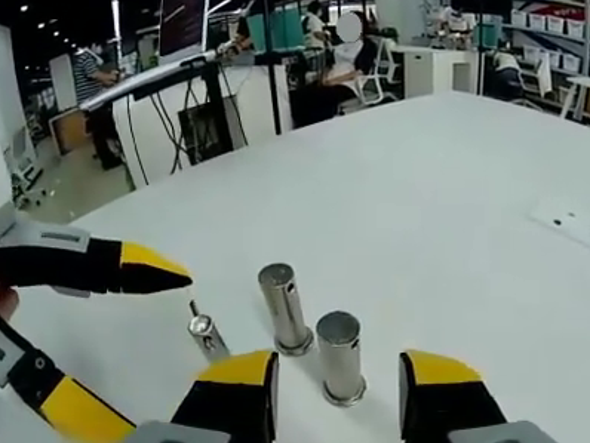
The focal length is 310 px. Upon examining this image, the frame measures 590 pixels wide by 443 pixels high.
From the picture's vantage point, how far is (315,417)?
0.154 metres

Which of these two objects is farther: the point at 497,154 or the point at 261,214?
the point at 497,154

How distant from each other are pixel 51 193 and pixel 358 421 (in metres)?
3.854

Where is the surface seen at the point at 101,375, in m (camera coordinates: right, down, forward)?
(-0.149, 0.116, 0.184)

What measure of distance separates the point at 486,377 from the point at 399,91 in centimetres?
384.2

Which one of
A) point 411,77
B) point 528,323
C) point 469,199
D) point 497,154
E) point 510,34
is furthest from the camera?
point 510,34

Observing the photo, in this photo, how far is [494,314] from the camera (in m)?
0.188

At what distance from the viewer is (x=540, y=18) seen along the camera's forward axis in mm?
2966

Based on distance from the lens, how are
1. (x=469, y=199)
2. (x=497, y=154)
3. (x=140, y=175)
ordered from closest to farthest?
(x=469, y=199) < (x=497, y=154) < (x=140, y=175)

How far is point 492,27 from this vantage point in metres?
2.733

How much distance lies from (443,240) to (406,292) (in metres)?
0.078

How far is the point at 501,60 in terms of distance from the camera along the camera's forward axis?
308.7 centimetres

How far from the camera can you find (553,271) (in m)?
0.204

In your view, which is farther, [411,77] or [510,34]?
[510,34]

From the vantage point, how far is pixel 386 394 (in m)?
0.159

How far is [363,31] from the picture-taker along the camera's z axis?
2.168 metres

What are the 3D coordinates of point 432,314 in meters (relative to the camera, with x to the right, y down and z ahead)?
(0.096, 0.067, 0.202)

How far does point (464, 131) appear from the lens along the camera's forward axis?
0.515 metres

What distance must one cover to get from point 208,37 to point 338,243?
45.0cm

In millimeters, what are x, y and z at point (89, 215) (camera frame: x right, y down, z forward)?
(-319, -8, 413)

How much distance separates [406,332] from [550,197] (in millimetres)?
284

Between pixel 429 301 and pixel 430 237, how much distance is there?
8.0 cm

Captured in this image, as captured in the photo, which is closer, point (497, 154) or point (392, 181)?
point (392, 181)
